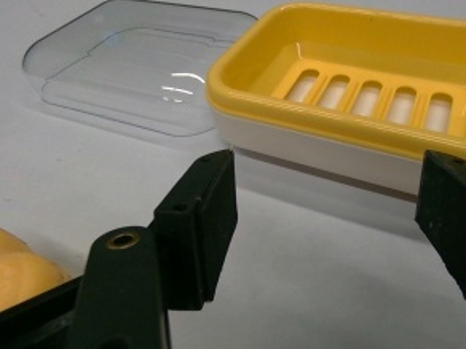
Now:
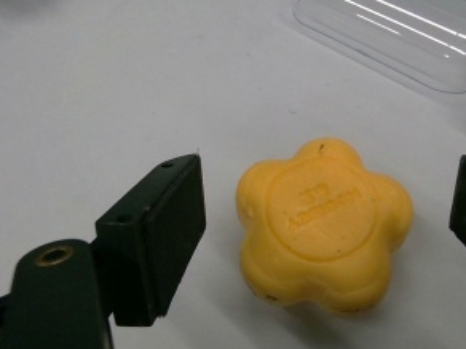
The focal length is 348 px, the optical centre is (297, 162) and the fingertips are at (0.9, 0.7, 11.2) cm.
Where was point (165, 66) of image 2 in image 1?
out of view
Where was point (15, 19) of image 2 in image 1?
out of view
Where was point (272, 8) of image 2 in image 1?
[11, 97]
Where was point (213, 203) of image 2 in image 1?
out of view
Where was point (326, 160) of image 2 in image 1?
out of view
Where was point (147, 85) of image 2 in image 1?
out of view
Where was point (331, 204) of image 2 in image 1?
out of view
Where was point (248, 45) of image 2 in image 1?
out of view
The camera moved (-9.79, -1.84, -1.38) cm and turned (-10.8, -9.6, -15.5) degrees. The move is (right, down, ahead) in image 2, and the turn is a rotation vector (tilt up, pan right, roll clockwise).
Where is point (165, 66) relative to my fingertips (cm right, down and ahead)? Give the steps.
Match in image 1: out of view, so can't triangulate
Estimated depth ≈ 20.5 cm
Right of the camera = (x - centre x) · depth / focal length = (165 - 297) · 20.5 / 348 = -7.8 cm
Down from the camera = (y - centre y) · depth / focal length = (66 - 162) · 20.5 / 348 = -5.7 cm
Offset = (right, down, depth) - fingertips = (-7.8, -5.7, 20.5) - (0.9, 0.7, 11.2) = (-8.7, -6.4, 9.3) cm
Between the fingers? no
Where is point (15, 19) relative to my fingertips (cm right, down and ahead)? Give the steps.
Match in image 1: out of view, so can't triangulate
Estimated depth ≈ 23.3 cm
Right of the camera ≈ -19.1 cm
Down from the camera ≈ -9.6 cm
Offset = (right, down, depth) - fingertips = (-19.1, -9.6, 23.3) - (0.9, 0.7, 11.2) = (-20.0, -10.3, 12.1) cm
Between the fingers? no
